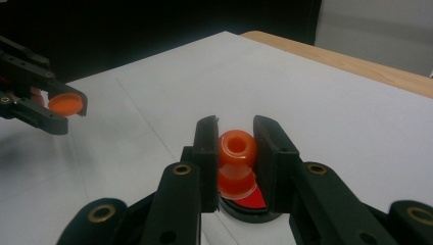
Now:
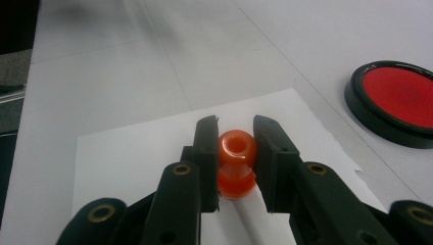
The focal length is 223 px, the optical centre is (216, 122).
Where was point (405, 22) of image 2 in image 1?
[270, 107]
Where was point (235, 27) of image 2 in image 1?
[141, 141]
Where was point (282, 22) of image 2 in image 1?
[178, 128]
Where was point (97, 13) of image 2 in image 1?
[30, 153]
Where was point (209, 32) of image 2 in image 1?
[120, 150]
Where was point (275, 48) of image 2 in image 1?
[169, 154]
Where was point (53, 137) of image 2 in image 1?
out of view
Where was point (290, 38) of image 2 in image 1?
[183, 141]
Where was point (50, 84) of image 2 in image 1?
out of view
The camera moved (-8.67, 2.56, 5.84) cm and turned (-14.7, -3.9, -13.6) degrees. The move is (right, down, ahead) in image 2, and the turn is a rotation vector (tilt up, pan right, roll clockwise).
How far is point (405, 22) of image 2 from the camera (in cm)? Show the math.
Same point in image 1: (270, 107)
Lens distortion: small
Corrected for the turn = (270, 107) rotated by (14.7, 3.9, 13.6) degrees = (298, 63)
Shift in x = 298 - 405 = -107 px
Pixels from centre = 298 - 216 = 82 px
Depth = (focal length * move right - pixels from centre * move ahead) / shift = (223 * (-8.67) - 82 * 5.84) / (-107) = (-1933.41 - 478.88) / (-107) = -2412.29 / (-107) = 22.5 cm
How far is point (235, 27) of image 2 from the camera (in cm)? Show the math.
Same point in image 1: (141, 141)
Lens distortion: small
Corrected for the turn = (141, 141) rotated by (14.7, 3.9, 13.6) degrees = (161, 68)
Shift in x = 161 - 235 = -74 px
Pixels from centre = 161 - 216 = -55 px
Depth = (focal length * move right - pixels from centre * move ahead) / shift = (223 * (-8.67) - (-55) * 5.84) / (-74) = (-1933.41 - (-321.2)) / (-74) = -1612.21 / (-74) = 21.8 cm
